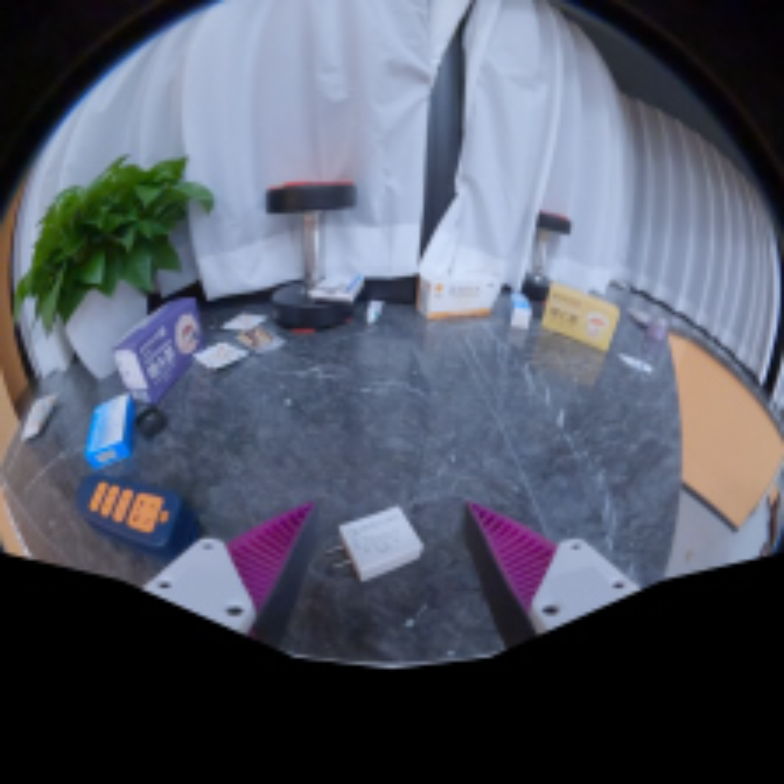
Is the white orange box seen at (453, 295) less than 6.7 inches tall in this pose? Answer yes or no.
Yes

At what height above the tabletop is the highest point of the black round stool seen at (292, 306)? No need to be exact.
10 inches

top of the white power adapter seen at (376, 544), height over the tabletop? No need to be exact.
1 inch

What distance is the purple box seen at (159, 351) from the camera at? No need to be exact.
14 inches

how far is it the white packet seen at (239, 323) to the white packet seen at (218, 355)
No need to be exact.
5 inches

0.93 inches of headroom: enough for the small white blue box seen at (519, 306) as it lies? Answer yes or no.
No

